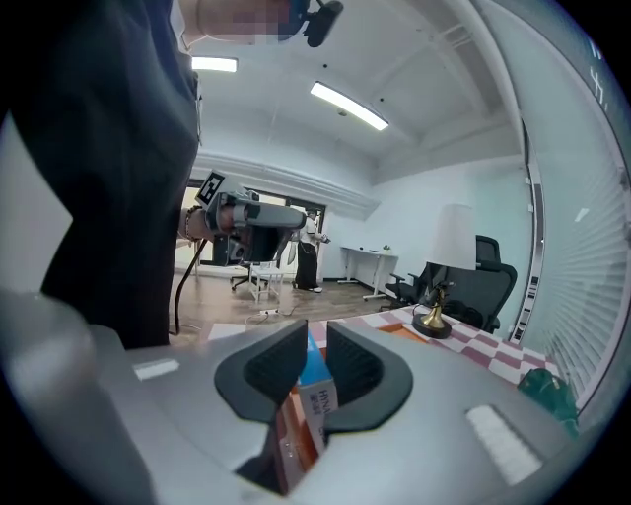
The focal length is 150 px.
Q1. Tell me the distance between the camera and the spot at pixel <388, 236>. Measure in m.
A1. It's about 2.8 m away.

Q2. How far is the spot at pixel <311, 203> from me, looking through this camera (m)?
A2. Maybe 3.3 m.

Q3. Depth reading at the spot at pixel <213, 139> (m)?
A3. Approximately 2.1 m.

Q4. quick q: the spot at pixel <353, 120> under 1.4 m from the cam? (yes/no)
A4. No.

